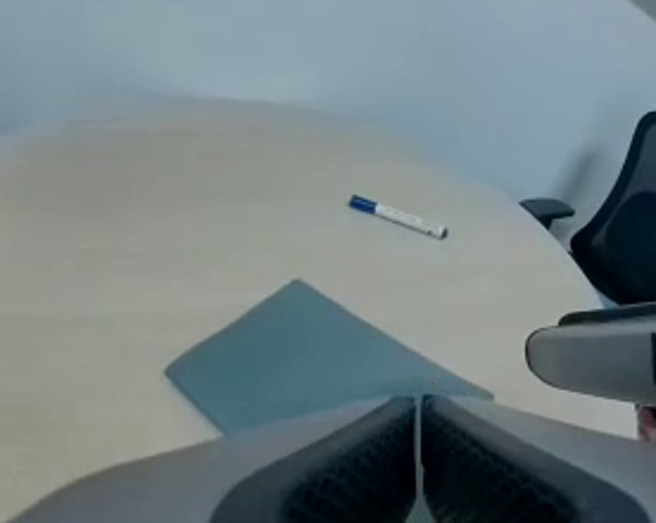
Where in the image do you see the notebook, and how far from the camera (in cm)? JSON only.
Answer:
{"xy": [303, 355], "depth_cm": 31.7}

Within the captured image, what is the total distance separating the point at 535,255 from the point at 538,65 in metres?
0.785

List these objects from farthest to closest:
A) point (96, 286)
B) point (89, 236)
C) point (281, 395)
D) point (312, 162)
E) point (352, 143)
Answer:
1. point (352, 143)
2. point (312, 162)
3. point (89, 236)
4. point (96, 286)
5. point (281, 395)

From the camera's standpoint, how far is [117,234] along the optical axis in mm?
412

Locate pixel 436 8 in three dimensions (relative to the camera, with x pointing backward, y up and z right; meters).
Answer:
(-0.742, 0.637, 0.243)

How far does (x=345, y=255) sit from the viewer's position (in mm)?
440

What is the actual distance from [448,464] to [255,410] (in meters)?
0.210

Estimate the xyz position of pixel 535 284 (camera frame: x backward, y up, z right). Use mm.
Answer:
(-442, -36, 285)

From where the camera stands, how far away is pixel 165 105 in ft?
2.398

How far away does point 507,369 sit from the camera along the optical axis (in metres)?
0.329

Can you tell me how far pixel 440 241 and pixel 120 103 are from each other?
0.780 meters

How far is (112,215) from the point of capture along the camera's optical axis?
43.6 centimetres

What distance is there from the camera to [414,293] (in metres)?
0.401

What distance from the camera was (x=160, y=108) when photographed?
28.36 inches

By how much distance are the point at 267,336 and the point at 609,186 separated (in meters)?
1.752

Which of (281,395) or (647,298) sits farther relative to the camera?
(647,298)

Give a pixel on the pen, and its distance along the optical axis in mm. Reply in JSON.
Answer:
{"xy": [398, 217], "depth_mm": 504}

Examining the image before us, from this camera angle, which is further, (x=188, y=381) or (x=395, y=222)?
(x=395, y=222)

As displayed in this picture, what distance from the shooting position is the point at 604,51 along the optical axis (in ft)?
2.852
